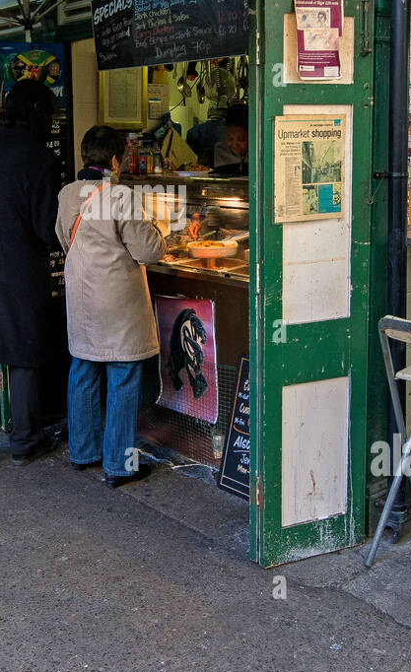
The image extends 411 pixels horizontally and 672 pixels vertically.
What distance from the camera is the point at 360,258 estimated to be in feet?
12.0

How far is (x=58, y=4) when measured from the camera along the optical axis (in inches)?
183

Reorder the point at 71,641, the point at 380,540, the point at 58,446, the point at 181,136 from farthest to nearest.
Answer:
the point at 181,136, the point at 58,446, the point at 380,540, the point at 71,641

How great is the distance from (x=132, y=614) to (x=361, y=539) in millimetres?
1189

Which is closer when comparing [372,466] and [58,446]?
[372,466]

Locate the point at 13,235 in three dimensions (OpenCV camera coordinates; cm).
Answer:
(-108, -56, 446)

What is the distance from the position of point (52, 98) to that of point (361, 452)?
2612 mm

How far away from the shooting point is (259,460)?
3.60m

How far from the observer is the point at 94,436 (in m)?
4.72

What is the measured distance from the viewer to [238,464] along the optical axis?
14.5ft

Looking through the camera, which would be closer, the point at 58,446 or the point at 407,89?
the point at 407,89

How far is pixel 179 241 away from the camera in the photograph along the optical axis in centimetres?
507

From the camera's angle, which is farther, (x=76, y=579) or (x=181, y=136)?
(x=181, y=136)

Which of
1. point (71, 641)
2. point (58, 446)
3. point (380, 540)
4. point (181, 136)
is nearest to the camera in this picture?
point (71, 641)

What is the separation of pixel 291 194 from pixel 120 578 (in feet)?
5.98

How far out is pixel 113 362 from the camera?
14.1 feet

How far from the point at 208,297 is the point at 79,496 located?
1.29 meters

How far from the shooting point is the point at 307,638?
327 centimetres

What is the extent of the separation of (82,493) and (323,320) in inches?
68.6

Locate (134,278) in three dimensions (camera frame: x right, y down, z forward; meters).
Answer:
(-0.37, -0.31, 4.24)

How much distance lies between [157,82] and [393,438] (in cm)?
349

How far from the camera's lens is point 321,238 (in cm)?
355

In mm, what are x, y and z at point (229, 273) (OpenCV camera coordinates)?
(122, -337, 4322)
